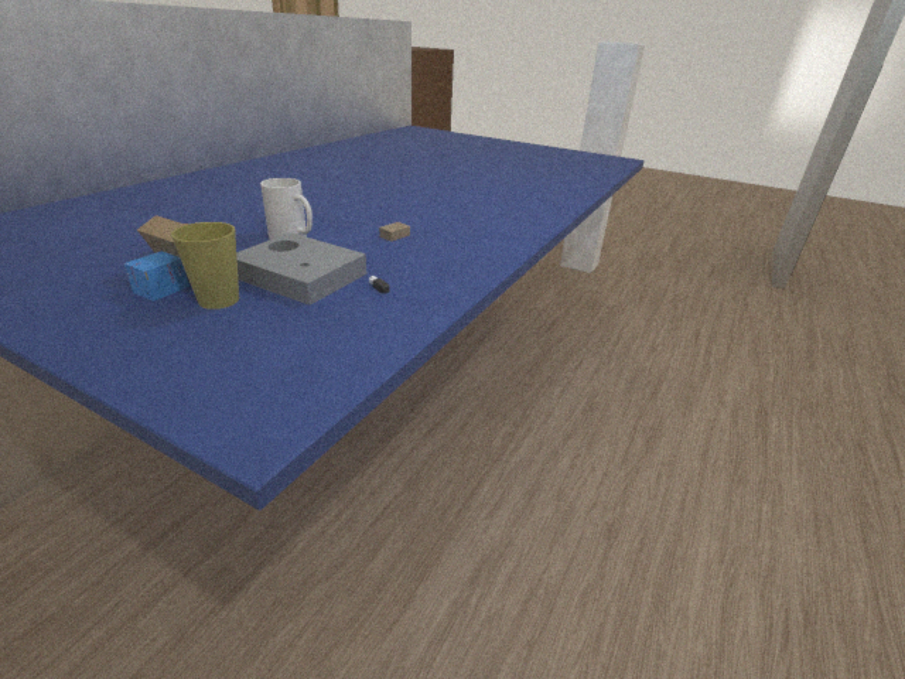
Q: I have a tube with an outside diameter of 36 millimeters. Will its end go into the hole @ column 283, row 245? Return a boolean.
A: True
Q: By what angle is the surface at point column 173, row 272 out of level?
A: ~90°
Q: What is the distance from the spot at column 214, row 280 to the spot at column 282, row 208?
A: ~262 millimeters
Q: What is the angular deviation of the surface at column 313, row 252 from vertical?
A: ~90°
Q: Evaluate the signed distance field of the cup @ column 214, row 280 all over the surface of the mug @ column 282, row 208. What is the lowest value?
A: ~190 millimeters
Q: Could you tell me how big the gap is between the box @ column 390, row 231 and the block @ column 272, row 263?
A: ~148 millimeters
